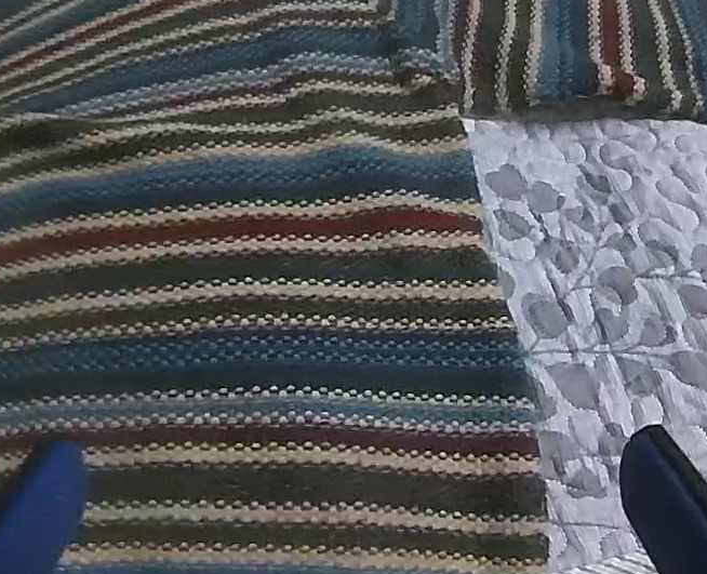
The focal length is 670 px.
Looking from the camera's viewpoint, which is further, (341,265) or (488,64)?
(488,64)

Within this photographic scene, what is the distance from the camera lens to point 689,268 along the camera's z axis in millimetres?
346

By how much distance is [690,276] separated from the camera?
343mm

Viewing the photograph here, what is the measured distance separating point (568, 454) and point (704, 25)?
1.121ft

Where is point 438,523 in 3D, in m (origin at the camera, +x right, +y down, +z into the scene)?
(0.036, 0.102, 0.271)

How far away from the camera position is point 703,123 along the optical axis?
1.299ft

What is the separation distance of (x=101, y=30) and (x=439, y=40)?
0.746 feet

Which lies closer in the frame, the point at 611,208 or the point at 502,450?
the point at 502,450

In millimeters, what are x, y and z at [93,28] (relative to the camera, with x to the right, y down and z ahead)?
(-178, -174, 404)

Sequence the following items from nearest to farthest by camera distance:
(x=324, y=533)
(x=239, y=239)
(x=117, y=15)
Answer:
(x=324, y=533)
(x=239, y=239)
(x=117, y=15)

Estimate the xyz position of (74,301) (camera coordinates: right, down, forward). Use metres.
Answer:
(-0.133, 0.008, 0.297)

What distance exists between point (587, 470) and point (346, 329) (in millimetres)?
138

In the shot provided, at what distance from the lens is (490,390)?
301mm

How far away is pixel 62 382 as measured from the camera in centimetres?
27.7

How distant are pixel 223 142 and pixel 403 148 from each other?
0.326 ft

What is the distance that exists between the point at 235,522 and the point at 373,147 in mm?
204

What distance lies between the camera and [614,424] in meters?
0.314

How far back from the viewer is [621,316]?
34.1 centimetres

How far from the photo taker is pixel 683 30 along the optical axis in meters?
0.422

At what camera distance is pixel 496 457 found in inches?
11.33

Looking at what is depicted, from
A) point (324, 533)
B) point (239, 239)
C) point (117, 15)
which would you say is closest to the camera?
point (324, 533)

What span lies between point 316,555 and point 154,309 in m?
0.131
